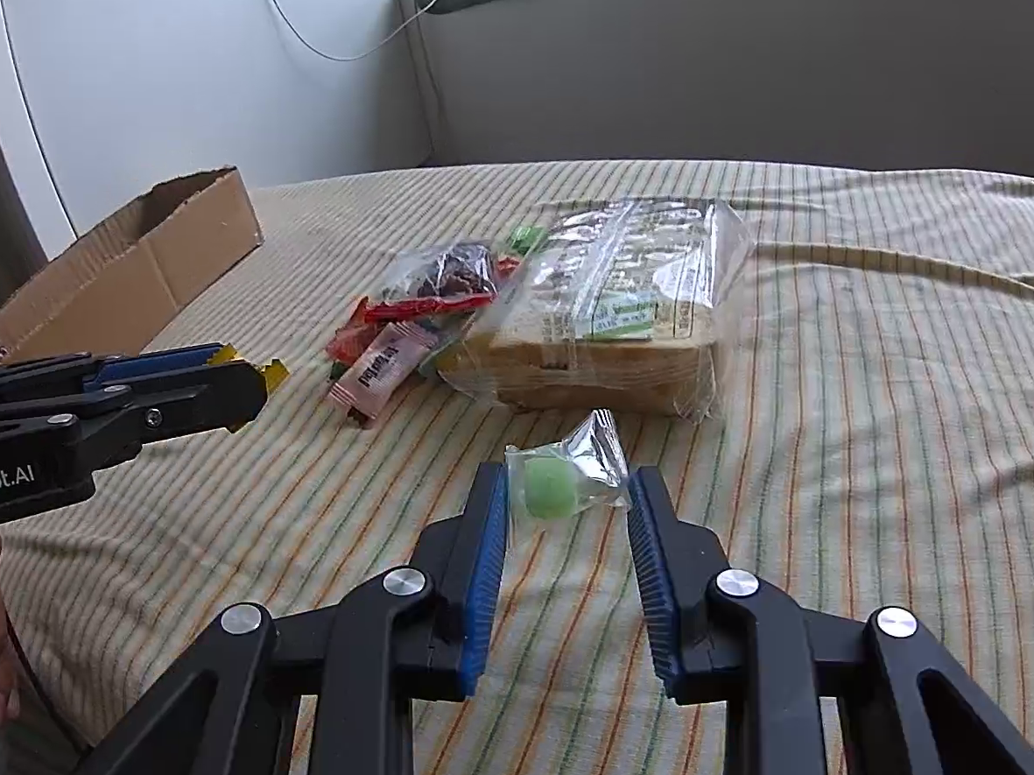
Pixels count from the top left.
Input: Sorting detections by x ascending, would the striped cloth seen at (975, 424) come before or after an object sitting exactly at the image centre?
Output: after
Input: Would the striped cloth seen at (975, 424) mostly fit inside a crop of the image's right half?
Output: yes
